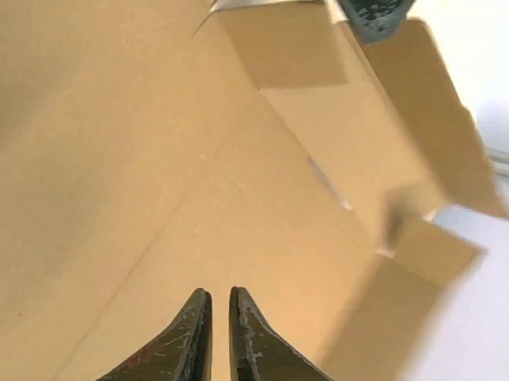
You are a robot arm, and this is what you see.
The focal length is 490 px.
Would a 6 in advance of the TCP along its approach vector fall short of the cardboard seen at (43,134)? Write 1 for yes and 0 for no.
0
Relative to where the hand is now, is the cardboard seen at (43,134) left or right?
left
